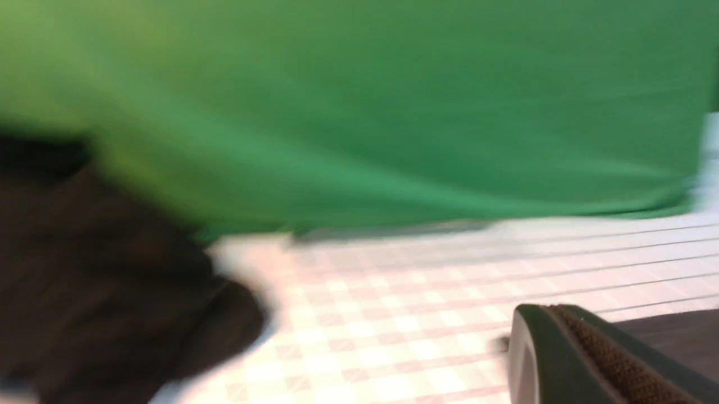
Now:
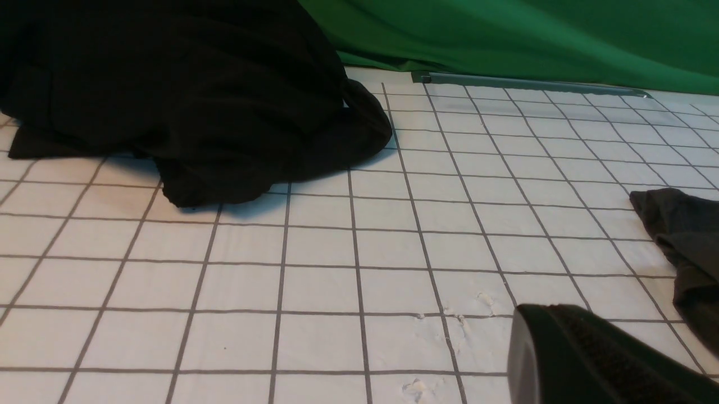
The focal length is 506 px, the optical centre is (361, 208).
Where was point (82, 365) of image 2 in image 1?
out of view
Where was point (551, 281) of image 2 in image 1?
out of view
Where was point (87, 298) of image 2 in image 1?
out of view
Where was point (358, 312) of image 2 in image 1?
out of view
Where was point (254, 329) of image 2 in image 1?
out of view
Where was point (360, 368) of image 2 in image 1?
out of view
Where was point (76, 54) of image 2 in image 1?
out of view
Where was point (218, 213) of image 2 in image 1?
out of view
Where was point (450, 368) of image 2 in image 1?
out of view
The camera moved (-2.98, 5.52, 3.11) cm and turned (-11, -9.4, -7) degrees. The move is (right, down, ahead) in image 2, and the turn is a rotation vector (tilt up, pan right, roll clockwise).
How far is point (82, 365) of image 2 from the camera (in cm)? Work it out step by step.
Match in image 1: out of view, so can't triangulate
Estimated depth ≈ 26.0 cm
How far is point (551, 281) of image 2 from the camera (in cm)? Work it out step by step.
Match in image 1: out of view, so can't triangulate
Estimated depth ≈ 34.6 cm
